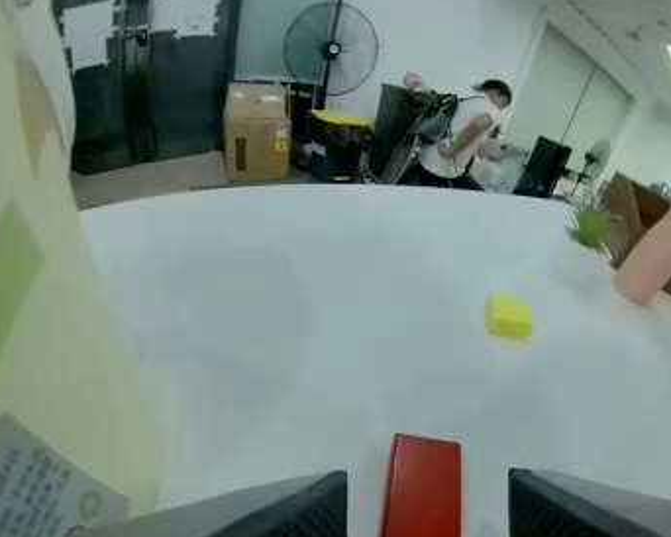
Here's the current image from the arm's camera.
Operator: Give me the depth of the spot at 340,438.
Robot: Approximately 12.7 cm.
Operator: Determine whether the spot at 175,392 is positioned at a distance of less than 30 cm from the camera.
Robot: yes
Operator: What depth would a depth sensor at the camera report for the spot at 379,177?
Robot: Depth: 279.1 cm.
